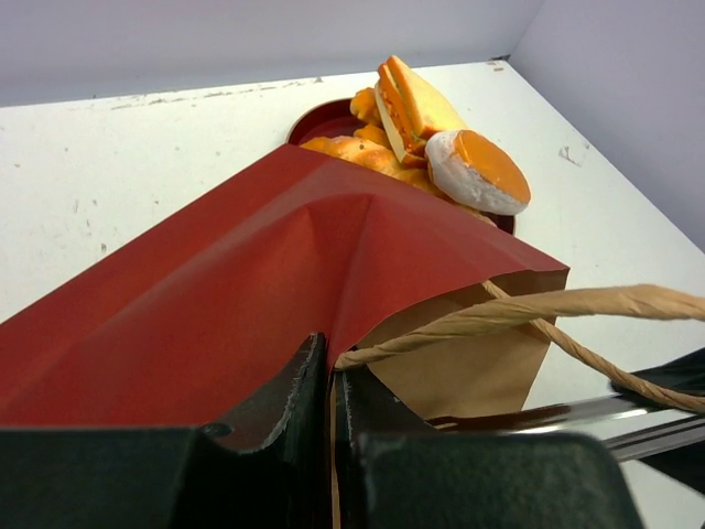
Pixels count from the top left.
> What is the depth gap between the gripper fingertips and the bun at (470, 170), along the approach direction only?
Roughly 9.4 in.
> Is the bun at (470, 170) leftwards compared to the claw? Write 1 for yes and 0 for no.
0
